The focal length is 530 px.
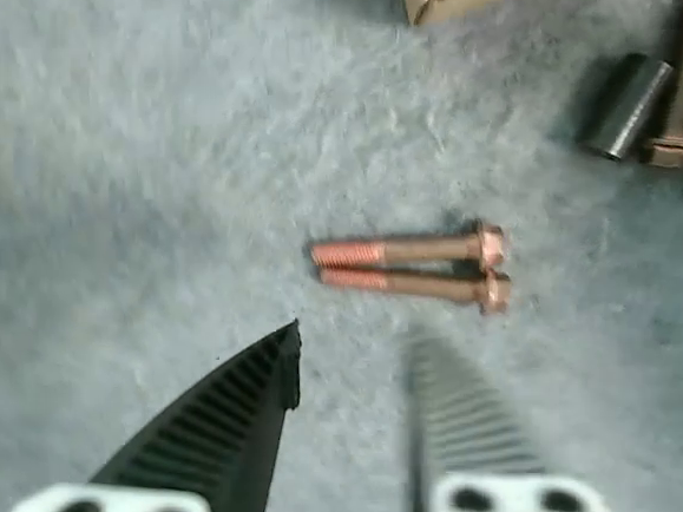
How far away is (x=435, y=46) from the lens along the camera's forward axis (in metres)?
0.20

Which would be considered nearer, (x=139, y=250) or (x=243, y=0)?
(x=243, y=0)

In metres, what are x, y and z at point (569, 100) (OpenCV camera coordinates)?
(0.083, -0.057, 0.198)

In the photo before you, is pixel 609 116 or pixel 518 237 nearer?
pixel 609 116

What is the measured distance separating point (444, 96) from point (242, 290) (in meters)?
0.12

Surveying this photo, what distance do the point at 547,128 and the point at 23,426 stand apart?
0.920 ft

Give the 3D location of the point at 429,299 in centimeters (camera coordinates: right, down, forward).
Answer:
(3.7, 1.8, 22.3)

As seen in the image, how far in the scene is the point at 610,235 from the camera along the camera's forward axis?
208 mm

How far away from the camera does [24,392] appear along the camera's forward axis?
0.856ft

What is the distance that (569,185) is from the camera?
0.20 meters

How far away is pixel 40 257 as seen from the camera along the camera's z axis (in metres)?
0.24

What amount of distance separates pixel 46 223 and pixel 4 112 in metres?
0.05

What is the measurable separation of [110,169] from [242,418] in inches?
6.45

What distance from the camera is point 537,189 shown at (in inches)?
8.15

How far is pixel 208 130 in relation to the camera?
8.48 inches

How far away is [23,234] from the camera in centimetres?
23.8

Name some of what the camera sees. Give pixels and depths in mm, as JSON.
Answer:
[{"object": "tabletop", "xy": [109, 186], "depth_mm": 227}]

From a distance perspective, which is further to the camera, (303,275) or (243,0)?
(303,275)
